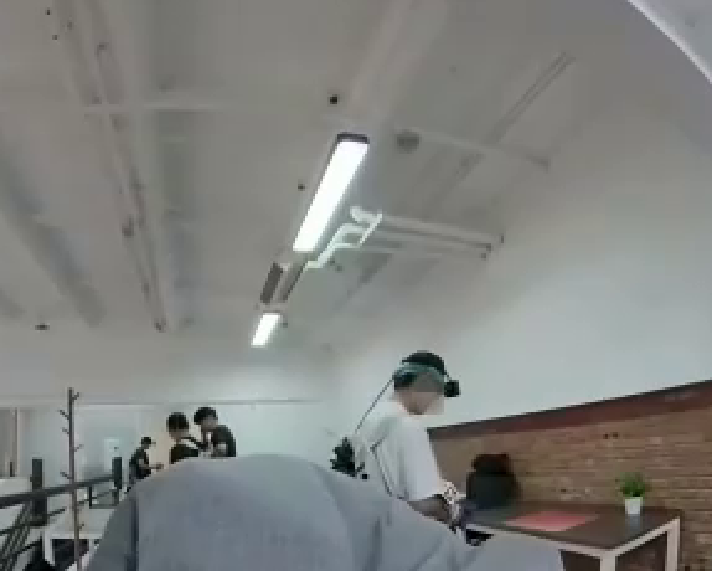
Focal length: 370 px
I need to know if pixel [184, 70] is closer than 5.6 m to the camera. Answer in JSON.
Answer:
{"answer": true}
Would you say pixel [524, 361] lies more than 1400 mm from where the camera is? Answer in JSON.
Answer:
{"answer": true}
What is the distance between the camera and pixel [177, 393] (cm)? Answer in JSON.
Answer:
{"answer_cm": 588.0}
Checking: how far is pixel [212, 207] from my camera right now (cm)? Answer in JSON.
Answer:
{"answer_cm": 358.4}
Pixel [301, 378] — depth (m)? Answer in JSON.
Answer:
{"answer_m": 6.784}
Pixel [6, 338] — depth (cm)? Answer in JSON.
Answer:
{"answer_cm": 496.6}
